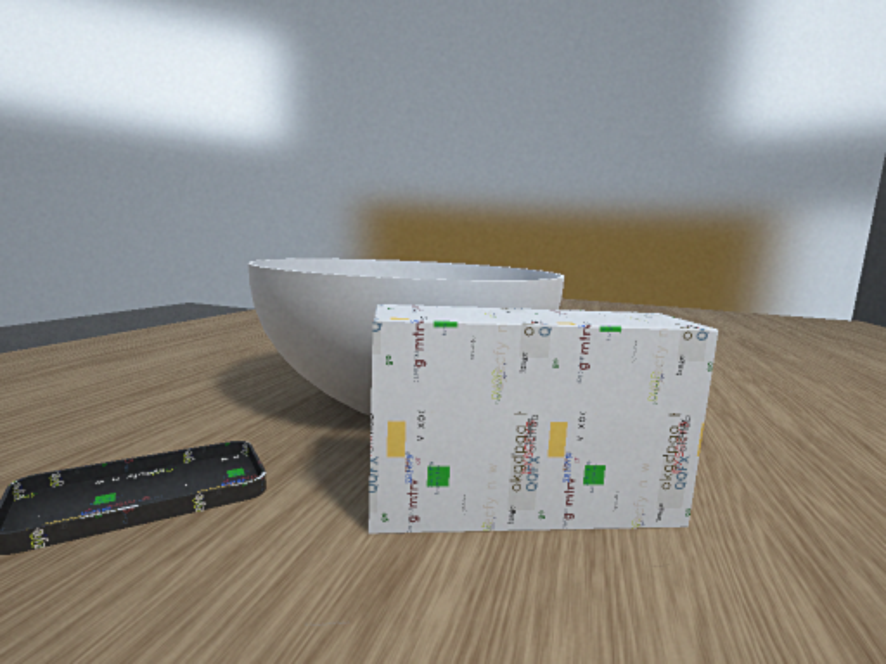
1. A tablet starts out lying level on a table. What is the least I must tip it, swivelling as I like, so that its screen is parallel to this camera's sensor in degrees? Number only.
79
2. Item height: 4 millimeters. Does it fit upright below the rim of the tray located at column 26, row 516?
yes
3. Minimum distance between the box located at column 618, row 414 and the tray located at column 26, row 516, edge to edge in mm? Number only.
56
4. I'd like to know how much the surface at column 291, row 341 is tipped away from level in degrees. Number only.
65
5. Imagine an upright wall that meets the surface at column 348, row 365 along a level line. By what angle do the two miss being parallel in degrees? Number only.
31
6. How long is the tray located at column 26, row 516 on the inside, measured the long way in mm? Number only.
107
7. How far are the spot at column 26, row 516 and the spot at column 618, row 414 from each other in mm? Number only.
277
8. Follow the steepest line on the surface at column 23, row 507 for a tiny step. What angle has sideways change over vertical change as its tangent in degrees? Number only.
89
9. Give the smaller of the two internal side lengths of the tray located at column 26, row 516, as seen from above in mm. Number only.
54
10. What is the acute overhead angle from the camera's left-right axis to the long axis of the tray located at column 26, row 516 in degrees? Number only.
32
